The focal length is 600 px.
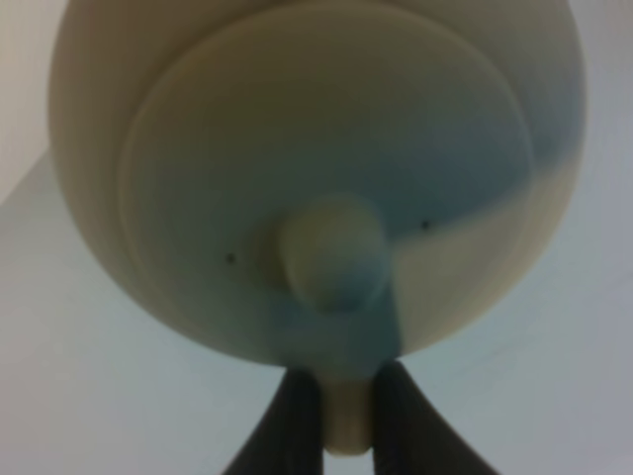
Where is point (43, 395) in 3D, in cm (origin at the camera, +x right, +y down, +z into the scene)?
(-23.8, 13.5, 52.5)

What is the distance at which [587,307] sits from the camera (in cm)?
36.1

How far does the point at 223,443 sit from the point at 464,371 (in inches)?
8.08

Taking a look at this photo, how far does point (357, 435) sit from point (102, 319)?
40.9 cm

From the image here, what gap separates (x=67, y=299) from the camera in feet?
1.586

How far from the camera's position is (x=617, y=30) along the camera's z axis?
286 millimetres

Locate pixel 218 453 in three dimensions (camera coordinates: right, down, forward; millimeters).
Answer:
(-82, 175, 493)

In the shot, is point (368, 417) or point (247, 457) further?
point (368, 417)

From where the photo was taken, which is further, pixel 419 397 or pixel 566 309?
pixel 566 309

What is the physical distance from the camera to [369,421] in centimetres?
11.4

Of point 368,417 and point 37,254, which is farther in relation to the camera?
point 37,254

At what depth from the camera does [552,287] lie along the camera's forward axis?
1.194ft

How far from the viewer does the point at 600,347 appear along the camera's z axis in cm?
37.0

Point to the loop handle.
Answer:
[345, 431]

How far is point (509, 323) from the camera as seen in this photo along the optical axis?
386mm

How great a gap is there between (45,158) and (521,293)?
1.115 feet

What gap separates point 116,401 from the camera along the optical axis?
0.502 m

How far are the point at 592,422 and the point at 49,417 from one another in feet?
1.430
